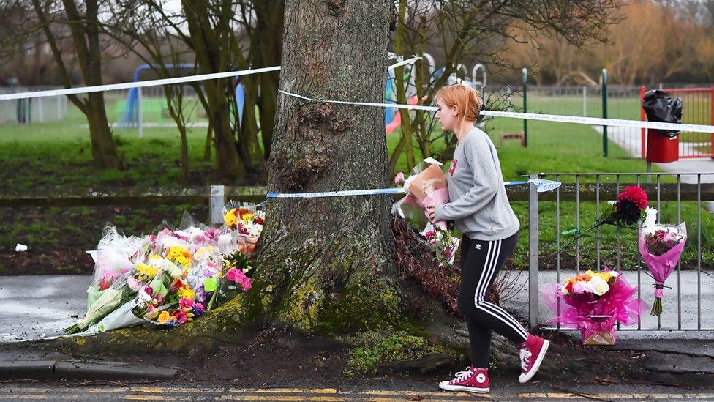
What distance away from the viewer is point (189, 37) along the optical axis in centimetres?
1334

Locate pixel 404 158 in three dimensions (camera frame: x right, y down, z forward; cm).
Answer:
(77, -69, 1445)

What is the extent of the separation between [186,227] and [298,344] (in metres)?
1.98

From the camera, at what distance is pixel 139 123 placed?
24.9 m

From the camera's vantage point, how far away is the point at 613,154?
60.7 feet

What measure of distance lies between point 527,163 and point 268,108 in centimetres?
491

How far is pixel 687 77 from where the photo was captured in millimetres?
37750

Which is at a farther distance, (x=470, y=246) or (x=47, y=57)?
(x=47, y=57)

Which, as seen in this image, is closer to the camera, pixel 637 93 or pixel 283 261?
pixel 283 261

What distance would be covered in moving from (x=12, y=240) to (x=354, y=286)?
19.1 feet

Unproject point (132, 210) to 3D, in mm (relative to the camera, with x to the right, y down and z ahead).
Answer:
(-3038, 128, 12070)

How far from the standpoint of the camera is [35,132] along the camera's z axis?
91.1ft

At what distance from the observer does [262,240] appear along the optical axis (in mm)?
6227

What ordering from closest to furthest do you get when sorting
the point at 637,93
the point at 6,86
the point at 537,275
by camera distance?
the point at 537,275
the point at 637,93
the point at 6,86

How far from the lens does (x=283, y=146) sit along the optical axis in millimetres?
6051

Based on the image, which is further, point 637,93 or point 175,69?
point 637,93

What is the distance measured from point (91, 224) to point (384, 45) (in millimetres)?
6405

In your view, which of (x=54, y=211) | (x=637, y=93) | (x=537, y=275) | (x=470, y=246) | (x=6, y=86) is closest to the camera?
(x=470, y=246)

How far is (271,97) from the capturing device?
13.0 m

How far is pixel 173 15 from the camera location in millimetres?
12328

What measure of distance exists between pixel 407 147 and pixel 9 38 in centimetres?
713

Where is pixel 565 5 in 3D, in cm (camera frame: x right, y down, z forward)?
(228, -213, 977)

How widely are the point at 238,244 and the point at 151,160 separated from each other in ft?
34.2
